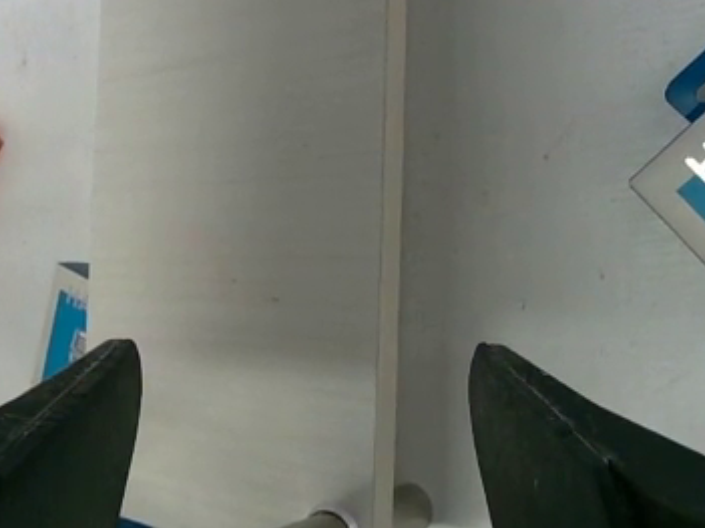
[request] From the camera, how far is the spot at <225, 47>? Answer in mm.
[reply] 391 mm
[request] Which is closer: the spot at <663, 67>, the spot at <183, 508>?
[reply] The spot at <663, 67>
[request] Give the depth of the spot at <497, 259> relative to the camera. Answer in mm.
[reply] 377 mm
